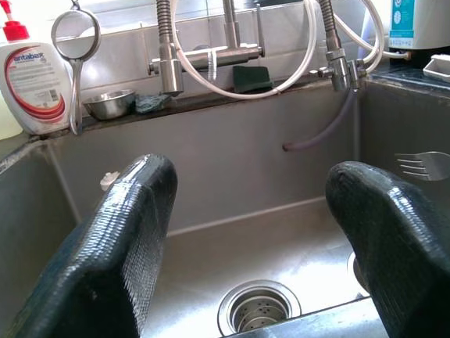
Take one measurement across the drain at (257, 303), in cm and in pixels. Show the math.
True size ≈ 10.4 cm
Edges: (218, 314), (293, 294)
Apparent size = √((293 - 218)² + (314 - 294)²) = 78 px
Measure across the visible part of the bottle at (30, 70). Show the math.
True size ≈ 18.9 cm
Edges: (7, 0), (51, 132)
Apparent size = √((51 - 7)² + (132 - 0)²) = 139 px
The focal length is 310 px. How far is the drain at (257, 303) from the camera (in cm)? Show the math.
Distance from the camera = focal length · true size / apparent size = 310 · 10.4 / 78 = 41.3 cm
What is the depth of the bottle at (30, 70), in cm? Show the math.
Distance from the camera = focal length · true size / apparent size = 310 · 18.9 / 139 = 42.2 cm
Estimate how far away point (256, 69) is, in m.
0.548
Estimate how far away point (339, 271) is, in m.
0.441
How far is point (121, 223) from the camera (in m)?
0.061
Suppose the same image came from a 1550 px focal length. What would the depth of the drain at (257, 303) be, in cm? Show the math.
Distance from the camera = focal length · true size / apparent size = 1550 · 10.4 / 78 = 206.7 cm
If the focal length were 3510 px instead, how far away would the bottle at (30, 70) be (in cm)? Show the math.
Distance from the camera = focal length · true size / apparent size = 3510 · 18.9 / 139 = 477.3 cm
